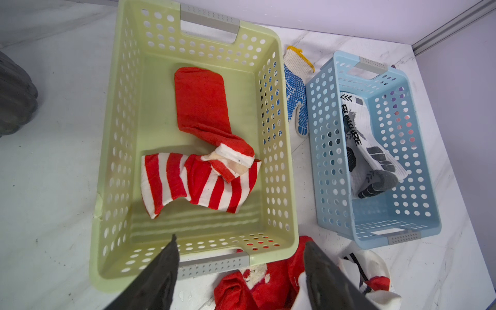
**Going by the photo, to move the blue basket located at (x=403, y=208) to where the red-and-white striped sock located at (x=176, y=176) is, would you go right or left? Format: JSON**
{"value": "left"}

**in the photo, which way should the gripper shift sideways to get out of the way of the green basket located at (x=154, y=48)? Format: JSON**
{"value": "right"}

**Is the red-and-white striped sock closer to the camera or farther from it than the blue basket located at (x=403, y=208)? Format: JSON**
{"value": "closer"}

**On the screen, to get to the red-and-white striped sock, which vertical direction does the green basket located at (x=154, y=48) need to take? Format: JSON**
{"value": "down"}

